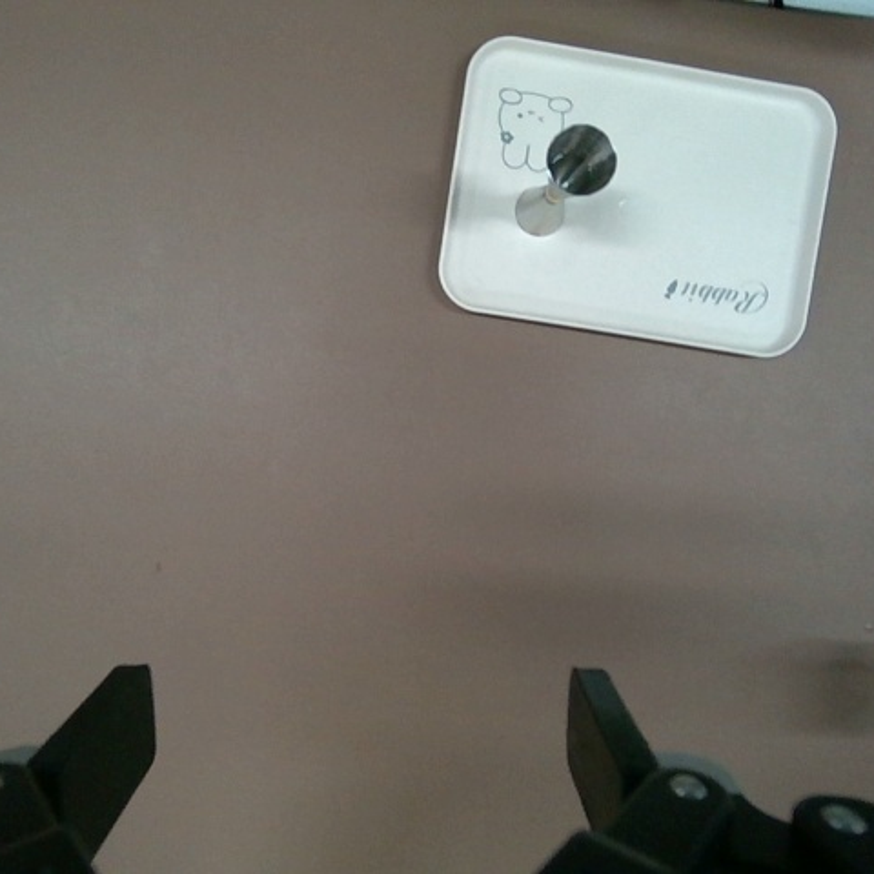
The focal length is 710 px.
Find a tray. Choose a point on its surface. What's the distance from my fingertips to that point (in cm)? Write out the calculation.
Where the fingertips would meet: at (360, 711), depth ~ 16.4 cm
Tray: at (691, 203), depth ~ 57.9 cm
Ahead = object depth - fingertip depth = 57.9 - 16.4 = 41.5 cm
Right of the fingertips ~ 24.7 cm
Down from the fingertips ~ -26.2 cm
Distance = sqrt(ahead**2 + right**2 + down**2) = sqrt(41.5**2 + 24.7**2 + (-26.2)**2) = 54.9 cm
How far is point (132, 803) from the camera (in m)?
0.582
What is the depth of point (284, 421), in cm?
57.4
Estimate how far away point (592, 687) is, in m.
0.139
